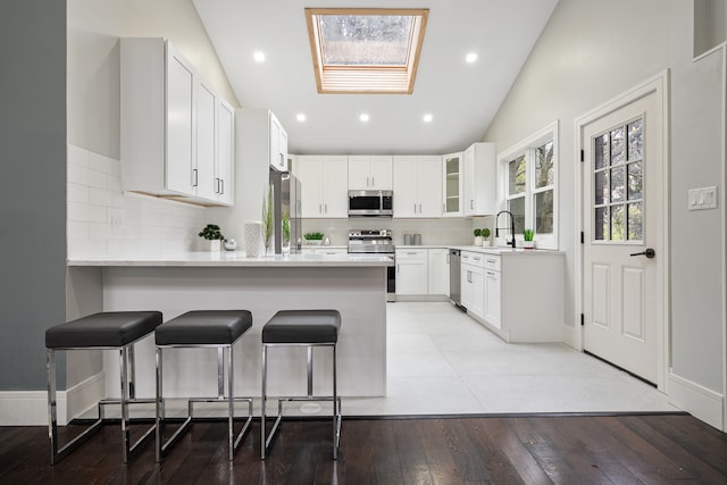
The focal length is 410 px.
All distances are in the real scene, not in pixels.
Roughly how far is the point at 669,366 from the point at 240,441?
103 inches

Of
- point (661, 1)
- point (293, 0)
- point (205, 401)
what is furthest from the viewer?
point (293, 0)

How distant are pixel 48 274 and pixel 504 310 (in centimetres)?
356

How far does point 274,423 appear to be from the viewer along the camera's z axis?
223 cm

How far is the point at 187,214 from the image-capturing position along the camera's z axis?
386 cm

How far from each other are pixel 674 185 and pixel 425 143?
4.23 meters

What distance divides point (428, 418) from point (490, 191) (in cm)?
418

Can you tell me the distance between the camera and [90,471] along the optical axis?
176cm

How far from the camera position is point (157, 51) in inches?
104

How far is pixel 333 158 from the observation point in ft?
21.1

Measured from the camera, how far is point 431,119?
5.80 meters

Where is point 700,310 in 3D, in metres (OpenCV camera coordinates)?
(1.86, 0.38, 2.24)

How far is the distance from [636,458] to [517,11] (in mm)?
4004

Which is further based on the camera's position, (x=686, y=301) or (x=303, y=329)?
(x=686, y=301)

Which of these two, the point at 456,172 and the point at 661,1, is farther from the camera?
the point at 456,172

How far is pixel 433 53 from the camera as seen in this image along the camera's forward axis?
4609 mm

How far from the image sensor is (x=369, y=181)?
254 inches

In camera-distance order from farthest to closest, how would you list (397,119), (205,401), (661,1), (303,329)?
1. (397,119)
2. (661,1)
3. (205,401)
4. (303,329)

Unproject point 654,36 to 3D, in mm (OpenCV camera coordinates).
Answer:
(1980, -1397, 2754)

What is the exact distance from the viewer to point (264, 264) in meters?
2.27

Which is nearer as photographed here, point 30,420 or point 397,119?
point 30,420

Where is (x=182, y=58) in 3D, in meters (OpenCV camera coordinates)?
(-1.28, -1.30, 2.86)

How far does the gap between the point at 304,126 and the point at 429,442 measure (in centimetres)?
488
